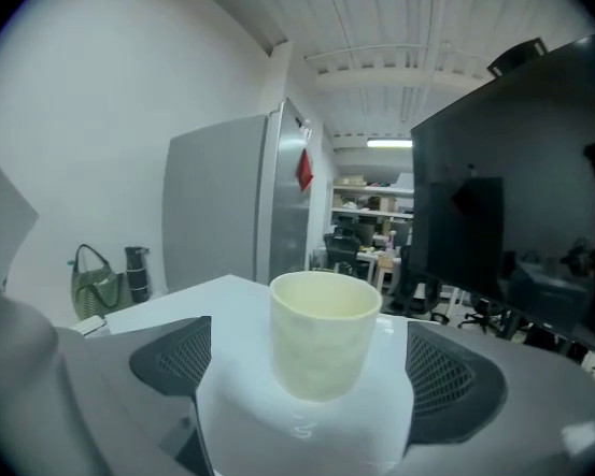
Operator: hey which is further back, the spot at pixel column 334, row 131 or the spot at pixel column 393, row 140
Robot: the spot at pixel column 334, row 131
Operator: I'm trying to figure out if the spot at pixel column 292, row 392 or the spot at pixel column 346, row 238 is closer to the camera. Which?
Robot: the spot at pixel column 292, row 392
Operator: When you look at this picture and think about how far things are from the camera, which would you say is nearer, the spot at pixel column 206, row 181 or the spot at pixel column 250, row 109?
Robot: the spot at pixel column 206, row 181
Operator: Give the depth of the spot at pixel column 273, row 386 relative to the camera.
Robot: 10.5 cm
